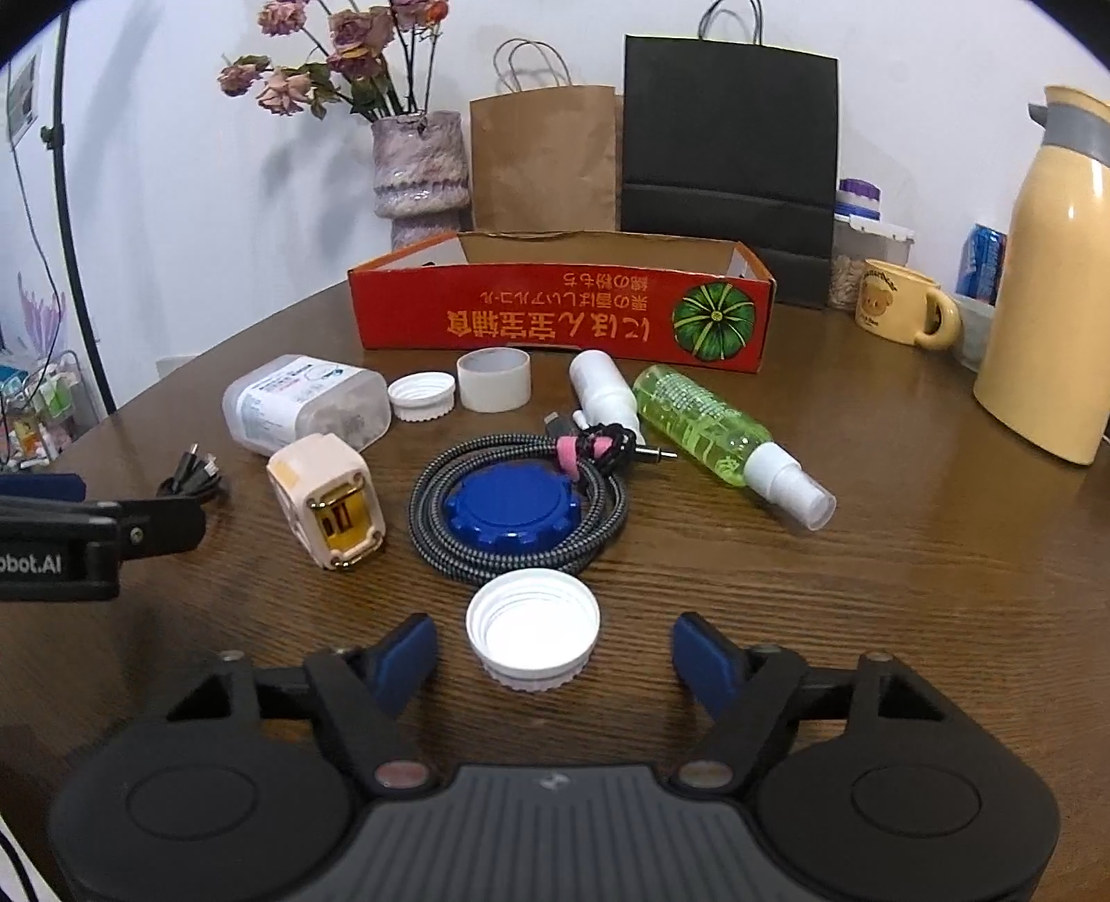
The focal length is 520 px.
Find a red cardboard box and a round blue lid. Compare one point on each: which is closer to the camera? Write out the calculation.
Red cardboard box: pixel (660, 299), depth ~ 33.6 cm
Round blue lid: pixel (506, 508), depth ~ 19.9 cm
Compare the depths: 19.9 < 33.6
Closer to the camera: round blue lid
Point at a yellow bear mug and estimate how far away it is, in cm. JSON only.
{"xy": [900, 302], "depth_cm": 43.2}
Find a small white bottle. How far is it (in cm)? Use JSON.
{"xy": [298, 396], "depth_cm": 23.7}
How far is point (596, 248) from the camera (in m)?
0.53
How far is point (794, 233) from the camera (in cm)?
49.8
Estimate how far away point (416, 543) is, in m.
0.20
